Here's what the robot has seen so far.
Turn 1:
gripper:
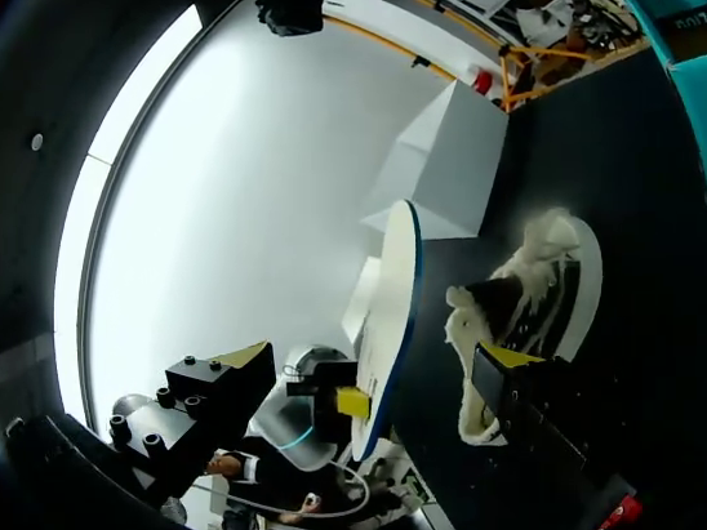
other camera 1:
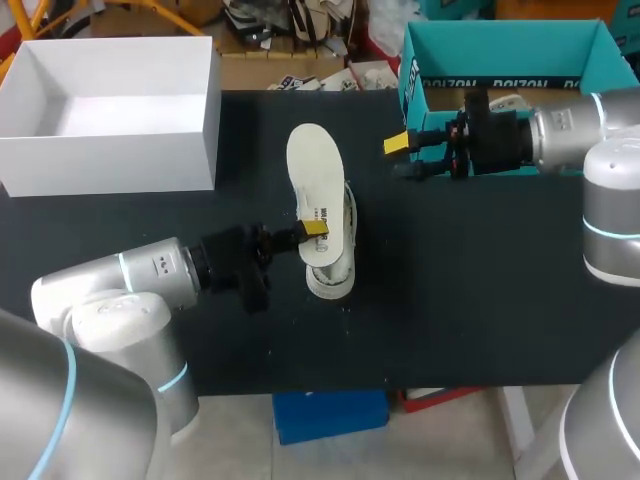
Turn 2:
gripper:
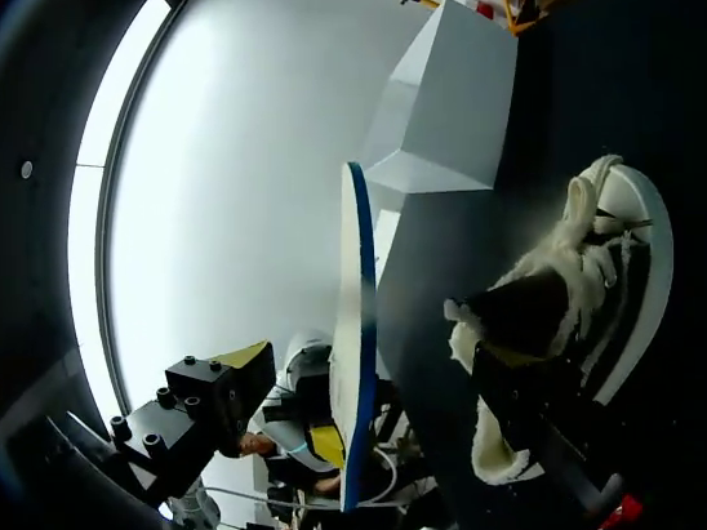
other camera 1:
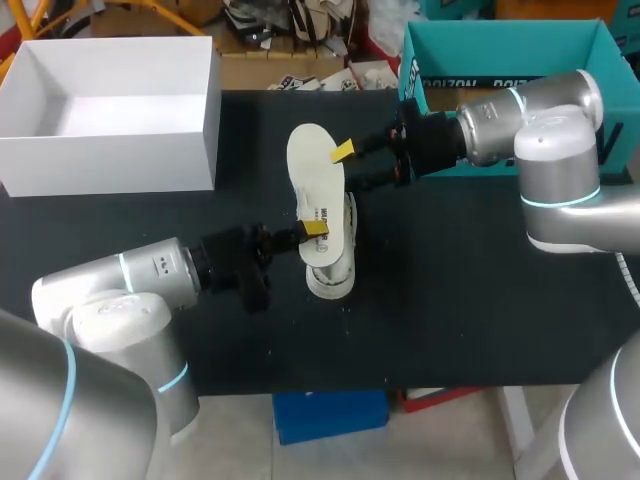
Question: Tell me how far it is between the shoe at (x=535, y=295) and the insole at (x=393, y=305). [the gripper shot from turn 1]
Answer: 123 mm.

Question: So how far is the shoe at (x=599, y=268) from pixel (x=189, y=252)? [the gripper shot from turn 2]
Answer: 1746 mm.

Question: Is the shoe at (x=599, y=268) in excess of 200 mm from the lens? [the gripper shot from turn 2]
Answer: Nope.

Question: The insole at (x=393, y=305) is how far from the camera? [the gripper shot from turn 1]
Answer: 204 mm.

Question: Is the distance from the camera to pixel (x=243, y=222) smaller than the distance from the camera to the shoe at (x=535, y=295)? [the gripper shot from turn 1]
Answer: Nope.

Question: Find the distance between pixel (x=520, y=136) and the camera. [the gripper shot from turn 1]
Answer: 392 mm.

